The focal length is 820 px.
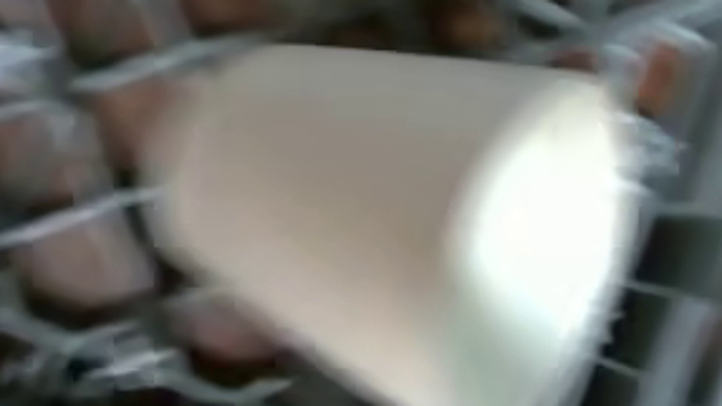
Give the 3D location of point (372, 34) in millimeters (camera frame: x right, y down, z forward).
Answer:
(5, -61, 295)

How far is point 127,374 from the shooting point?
278 millimetres

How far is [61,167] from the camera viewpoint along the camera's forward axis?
0.27 m

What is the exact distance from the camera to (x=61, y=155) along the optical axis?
0.898 ft

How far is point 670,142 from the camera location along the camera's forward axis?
310 millimetres

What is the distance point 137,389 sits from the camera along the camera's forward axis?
0.28 m

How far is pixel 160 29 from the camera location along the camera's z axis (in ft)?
0.92

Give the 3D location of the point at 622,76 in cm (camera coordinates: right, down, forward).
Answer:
(10.3, -5.0, 31.1)

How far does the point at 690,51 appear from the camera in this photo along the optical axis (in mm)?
316

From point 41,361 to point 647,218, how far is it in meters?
0.22

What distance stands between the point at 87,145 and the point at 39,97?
2.0 centimetres

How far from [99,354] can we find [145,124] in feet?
0.24

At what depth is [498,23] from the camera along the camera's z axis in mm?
301

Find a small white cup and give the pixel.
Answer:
(402, 228)
